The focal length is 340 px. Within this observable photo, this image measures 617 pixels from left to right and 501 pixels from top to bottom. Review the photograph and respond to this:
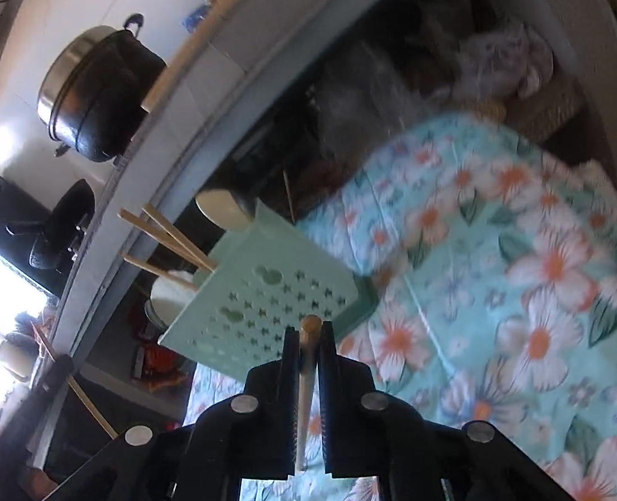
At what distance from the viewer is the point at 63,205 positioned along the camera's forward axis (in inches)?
28.98

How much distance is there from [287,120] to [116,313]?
33.32 inches

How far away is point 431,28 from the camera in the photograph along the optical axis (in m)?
0.52

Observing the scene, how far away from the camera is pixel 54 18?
2.208ft

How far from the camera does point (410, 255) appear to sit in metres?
0.31

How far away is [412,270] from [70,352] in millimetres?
877

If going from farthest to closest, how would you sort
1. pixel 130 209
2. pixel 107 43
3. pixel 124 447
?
pixel 107 43 > pixel 130 209 > pixel 124 447

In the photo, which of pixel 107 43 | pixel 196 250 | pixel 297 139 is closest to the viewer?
pixel 196 250

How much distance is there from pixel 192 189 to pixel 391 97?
1.221 ft

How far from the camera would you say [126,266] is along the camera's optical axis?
0.58 m

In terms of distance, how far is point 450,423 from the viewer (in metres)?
0.20

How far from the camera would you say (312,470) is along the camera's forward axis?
25.5 cm

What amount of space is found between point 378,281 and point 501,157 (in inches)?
7.13

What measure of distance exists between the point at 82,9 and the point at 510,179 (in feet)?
3.84

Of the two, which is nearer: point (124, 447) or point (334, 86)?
point (124, 447)

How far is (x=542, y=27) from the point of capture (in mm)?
367

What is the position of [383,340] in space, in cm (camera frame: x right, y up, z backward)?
(6.5, -7.7, -28.4)

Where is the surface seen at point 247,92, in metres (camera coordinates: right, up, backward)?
(-0.076, 0.199, -0.395)

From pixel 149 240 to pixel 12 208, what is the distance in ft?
3.30

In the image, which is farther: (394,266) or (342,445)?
(394,266)

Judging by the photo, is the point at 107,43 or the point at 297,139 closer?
the point at 107,43

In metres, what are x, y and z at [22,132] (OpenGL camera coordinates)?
(-1.087, 0.453, -0.907)

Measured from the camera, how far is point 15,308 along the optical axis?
45.82 inches
